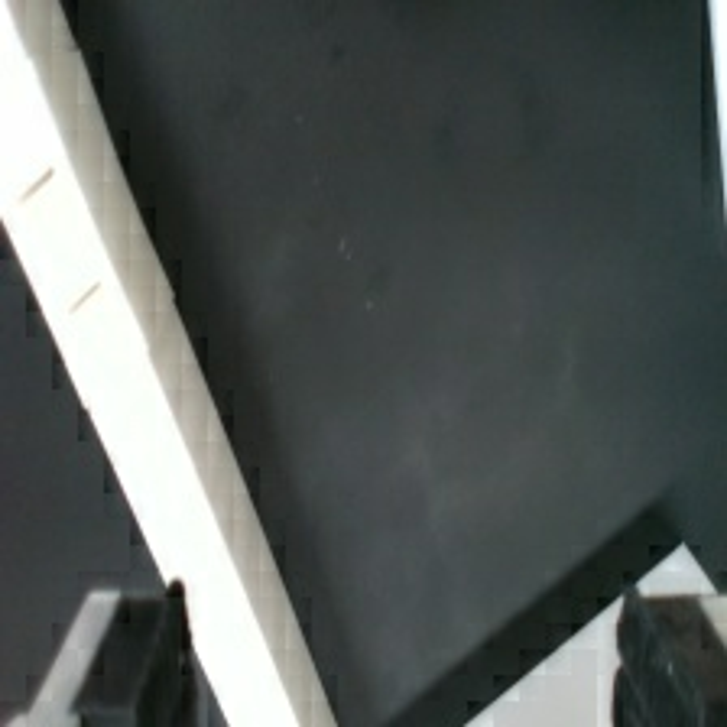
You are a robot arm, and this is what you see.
how far away is the housing at <147, 391> from the camera in this shot
In centimetres, please. Leave out the unit. 15.2
need distance the housing at <147, 391> to the point at <696, 225>
In centimetres, please. Leave out the unit. 19.6
The point at <287, 199> is how far from the point at <404, 332>? In centimetres, please. Leave out the unit. 5.0
What's the camera depth reading for the point at <663, 121>? In centimetres, please. Leave out the unit. 18.3
camera to the point at <309, 355> distance pls
In centimetres, please. Leave out the unit. 18.6
